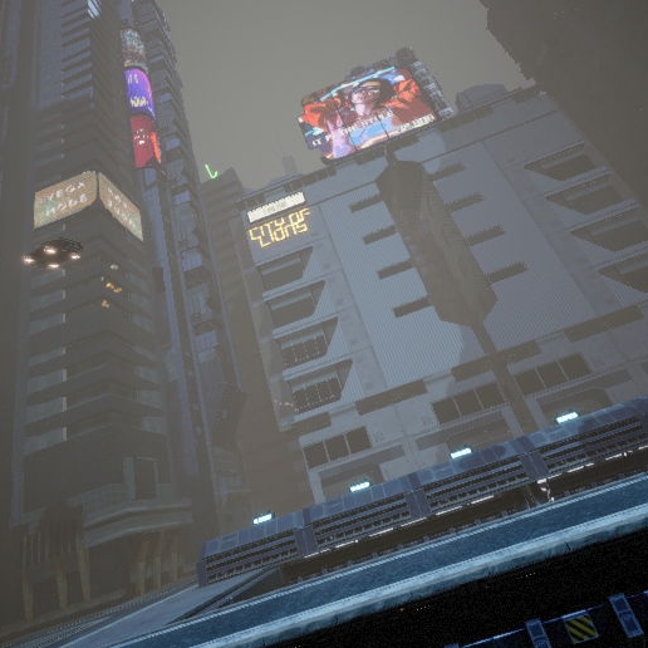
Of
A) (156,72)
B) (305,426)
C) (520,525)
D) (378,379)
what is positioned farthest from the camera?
(156,72)

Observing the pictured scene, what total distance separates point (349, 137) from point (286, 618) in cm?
6687

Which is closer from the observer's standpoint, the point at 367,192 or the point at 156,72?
the point at 367,192

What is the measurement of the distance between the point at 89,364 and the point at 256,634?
38222 mm

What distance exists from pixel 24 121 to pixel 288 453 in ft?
195

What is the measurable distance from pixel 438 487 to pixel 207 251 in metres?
48.5

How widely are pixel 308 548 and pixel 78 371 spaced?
2992 centimetres

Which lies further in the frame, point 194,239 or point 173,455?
point 194,239

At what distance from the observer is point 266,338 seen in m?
57.5

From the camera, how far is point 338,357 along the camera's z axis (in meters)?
51.1

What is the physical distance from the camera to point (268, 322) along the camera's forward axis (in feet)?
192

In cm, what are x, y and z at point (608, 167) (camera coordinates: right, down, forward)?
(4021, -2223, 5633)

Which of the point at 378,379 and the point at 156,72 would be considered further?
the point at 156,72

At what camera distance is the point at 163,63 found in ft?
245

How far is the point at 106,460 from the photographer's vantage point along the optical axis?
34.2 metres

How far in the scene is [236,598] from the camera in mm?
15479

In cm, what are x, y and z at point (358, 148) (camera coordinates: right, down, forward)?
(541, -2782, 6269)

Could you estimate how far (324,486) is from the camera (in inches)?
1811

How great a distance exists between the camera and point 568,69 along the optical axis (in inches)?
2356

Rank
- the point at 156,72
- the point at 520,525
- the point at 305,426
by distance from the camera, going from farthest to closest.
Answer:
1. the point at 156,72
2. the point at 305,426
3. the point at 520,525

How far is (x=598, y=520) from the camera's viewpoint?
23.2ft

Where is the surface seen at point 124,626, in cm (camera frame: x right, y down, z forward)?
(-729, 1101, 1504)

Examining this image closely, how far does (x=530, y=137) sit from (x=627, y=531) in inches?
2534
